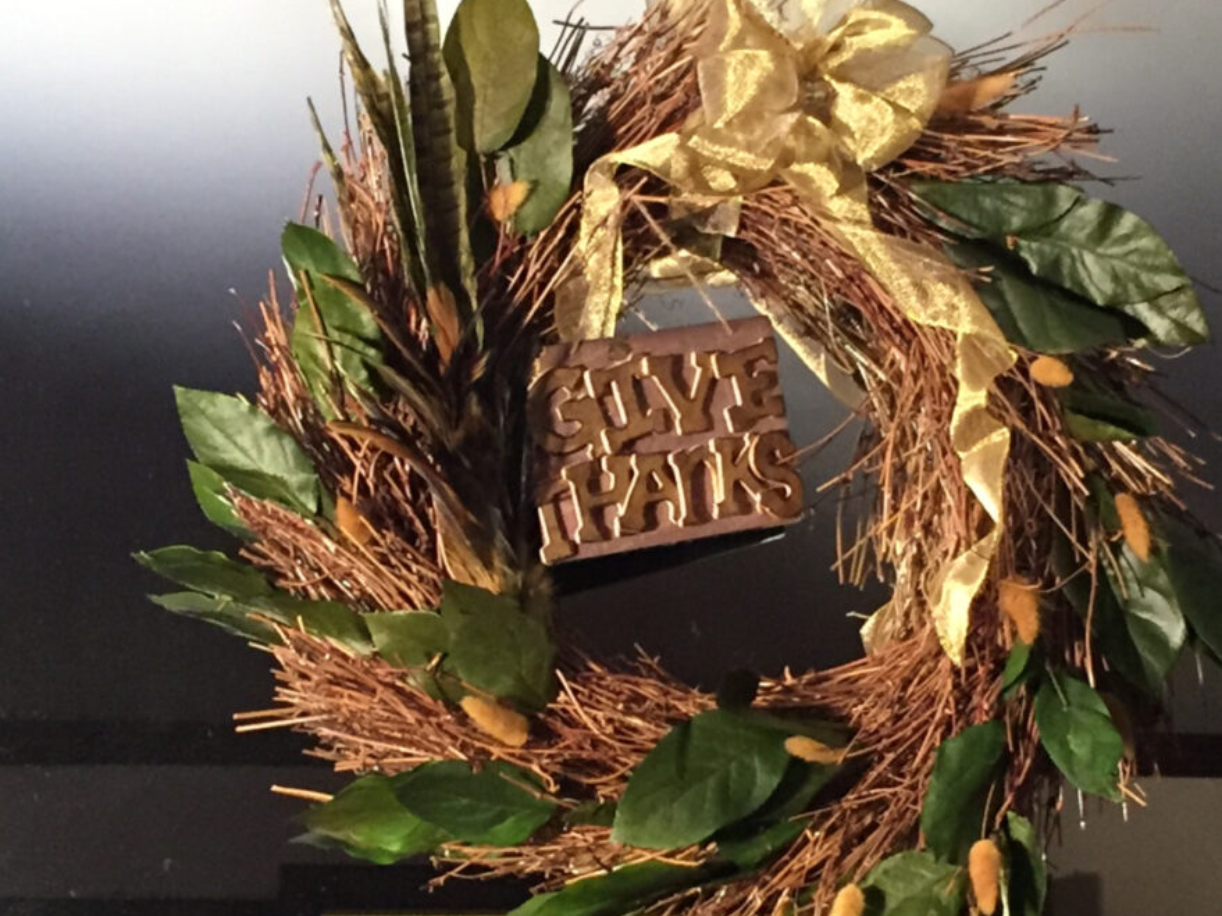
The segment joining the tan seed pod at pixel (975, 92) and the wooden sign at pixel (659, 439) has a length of 0.24 m.
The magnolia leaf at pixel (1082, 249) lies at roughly 1.33 m from the camera.
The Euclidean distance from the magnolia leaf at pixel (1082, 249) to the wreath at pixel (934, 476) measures 0.13 m.
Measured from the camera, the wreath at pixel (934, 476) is 1.34 m away.
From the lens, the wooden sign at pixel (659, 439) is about 1.35 m away.
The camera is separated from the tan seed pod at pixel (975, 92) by 1.35 m.
